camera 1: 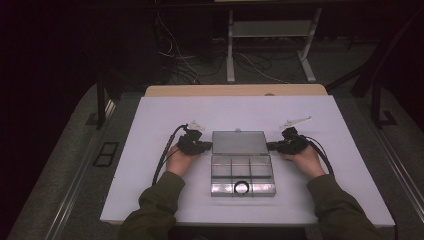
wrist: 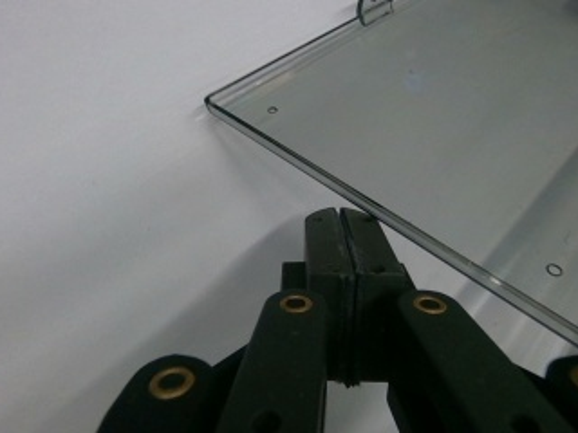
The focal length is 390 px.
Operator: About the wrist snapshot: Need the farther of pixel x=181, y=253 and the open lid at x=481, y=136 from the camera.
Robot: the open lid at x=481, y=136
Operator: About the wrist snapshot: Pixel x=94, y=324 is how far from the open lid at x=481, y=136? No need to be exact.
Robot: Around 6 inches, point to point.
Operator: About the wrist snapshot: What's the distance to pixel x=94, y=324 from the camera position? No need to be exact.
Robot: Maybe 4 inches.
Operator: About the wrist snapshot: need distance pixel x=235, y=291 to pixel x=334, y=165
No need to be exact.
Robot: approx 2 inches
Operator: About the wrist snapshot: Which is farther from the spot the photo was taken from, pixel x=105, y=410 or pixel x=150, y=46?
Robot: Pixel x=150, y=46 lies farther out.
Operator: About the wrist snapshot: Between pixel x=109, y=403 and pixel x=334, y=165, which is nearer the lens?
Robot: I'd say pixel x=109, y=403.
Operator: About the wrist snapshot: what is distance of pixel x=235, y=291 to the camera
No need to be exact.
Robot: The depth is 4 inches.
